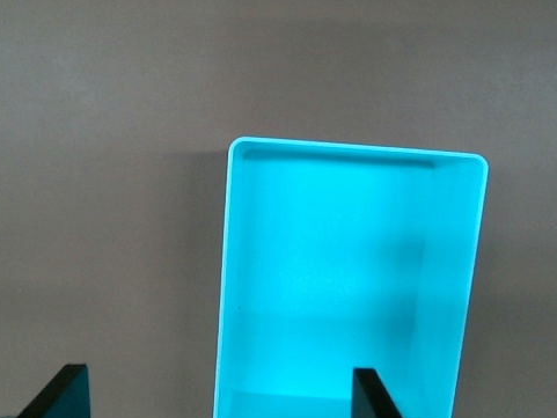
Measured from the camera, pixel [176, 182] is 20 inches away.
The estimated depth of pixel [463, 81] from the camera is 20 inches.
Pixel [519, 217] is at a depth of 21 inches.
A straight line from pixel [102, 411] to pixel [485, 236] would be 20 inches long.
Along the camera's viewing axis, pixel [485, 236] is 21 inches out.
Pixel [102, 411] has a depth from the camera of 21 inches.
